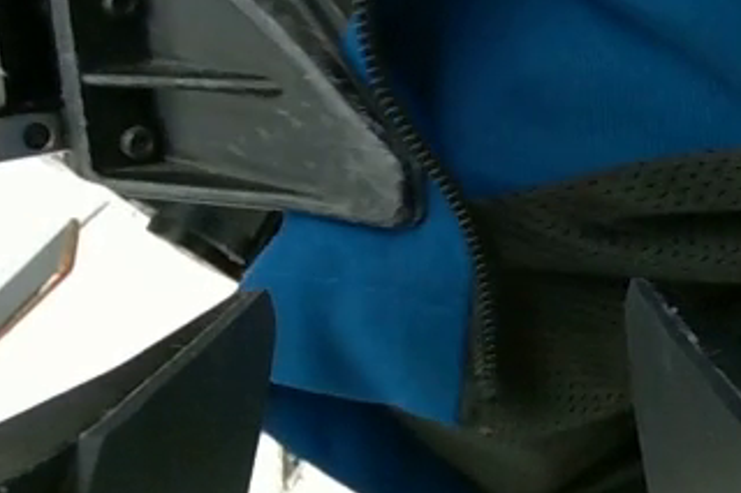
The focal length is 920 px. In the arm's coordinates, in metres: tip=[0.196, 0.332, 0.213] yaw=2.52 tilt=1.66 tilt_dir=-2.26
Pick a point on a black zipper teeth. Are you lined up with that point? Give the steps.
Black zipper teeth: pixel (485, 332)
Going straight down, the gripper lands at: (511, 353)
Error right in the image ~ 0.000 m
Error up in the image ~ 0.000 m
Image right, in the arm's axes = (cos(yaw), sin(yaw)) = (cos(2.52), sin(2.52)) = (-0.813, 0.582)
Image up, in the arm's axes = (-sin(yaw), cos(yaw)) = (-0.582, -0.813)
Move = error right * image right + error up * image up = 0.000 * (-0.813, 0.582) + 0.000 * (-0.582, -0.813) = (0.000, 0.000) m
Target = tip + move = (0.196, 0.332) + (0.000, 0.000) = (0.196, 0.332) m
Length of the move = sqrt(0.000**2 + 0.000**2) = 0.000 m
Lined up (within 0.02 m)? 0.000 < 0.02, so yes
